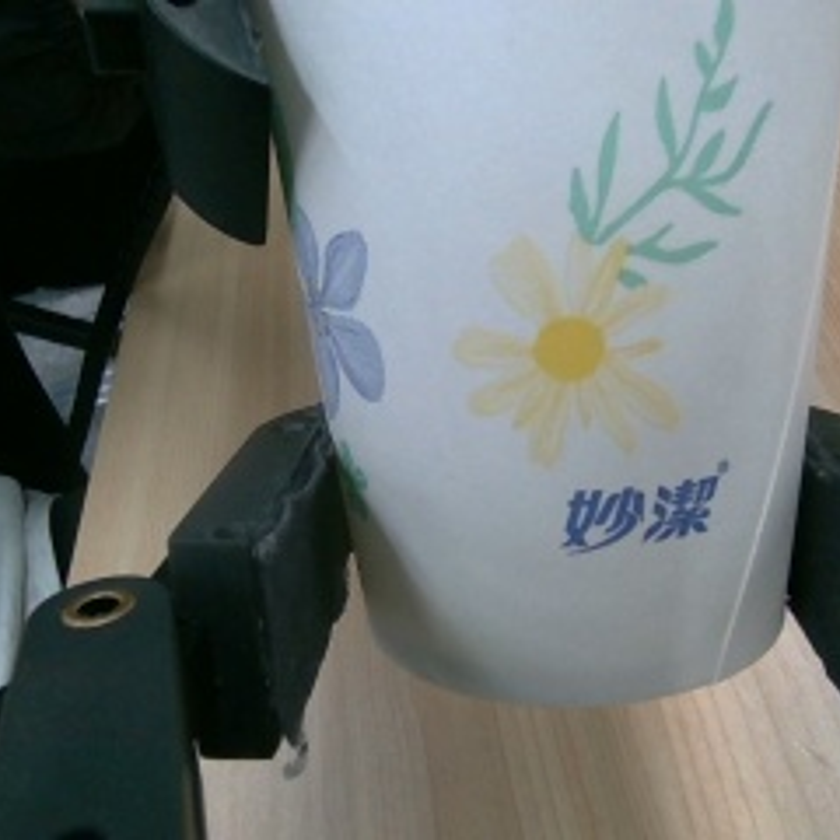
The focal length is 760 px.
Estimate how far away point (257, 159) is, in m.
0.074
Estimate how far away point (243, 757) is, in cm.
7.3
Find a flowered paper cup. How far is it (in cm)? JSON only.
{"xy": [561, 159], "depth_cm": 6.3}
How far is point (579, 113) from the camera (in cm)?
6.1
